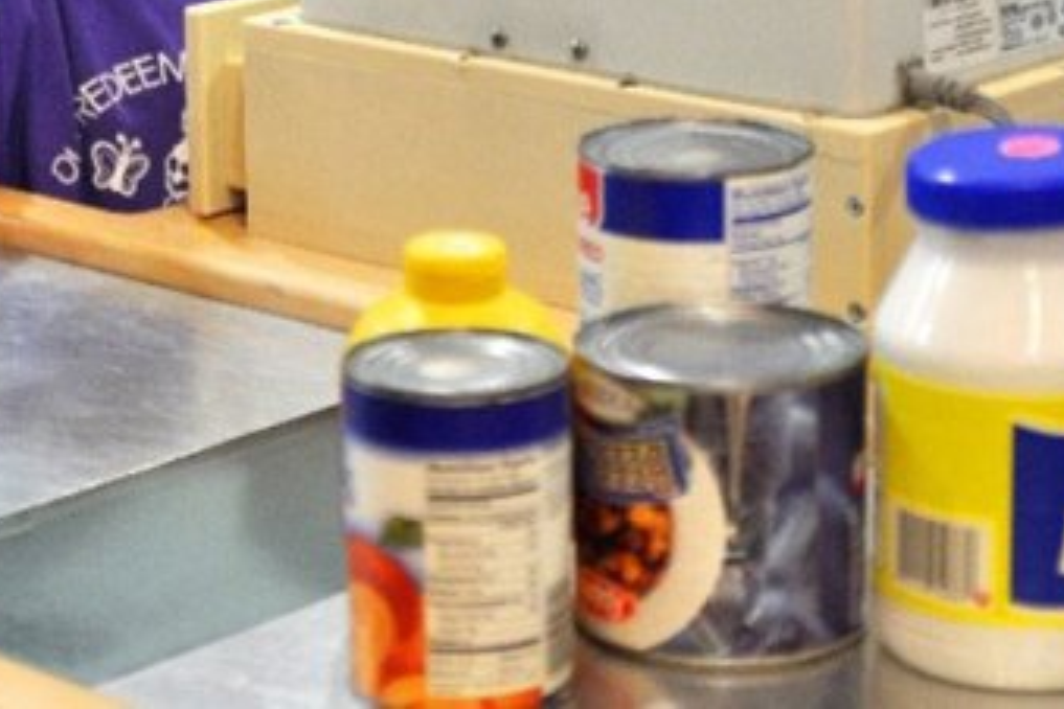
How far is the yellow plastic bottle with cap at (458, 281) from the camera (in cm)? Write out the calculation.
Edge pixels: (349, 332), (570, 333)
Actual size ≈ 7.7 cm
Size in the image = √((570 - 349)² + (333 - 332)²) = 221 px
Focal length ≈ 5260 px
Depth = focal length · actual size / size in the image = 5260 · 7.7 / 221 = 183.3 cm
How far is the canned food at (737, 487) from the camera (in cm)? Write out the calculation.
Edge pixels: (726, 303), (726, 671)
Actual size ≈ 12.6 cm
Size in the image = 671 - 303 = 368 px
Depth = focal length · actual size / size in the image = 5260 · 12.6 / 368 = 180.1 cm
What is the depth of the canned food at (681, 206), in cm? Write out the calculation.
Edge pixels: (577, 222), (812, 221)
Actual size ≈ 8.5 cm
Size in the image = √((812 - 577)² + (222 - 221)²) = 235 px
Depth = focal length · actual size / size in the image = 5260 · 8.5 / 235 = 190.3 cm
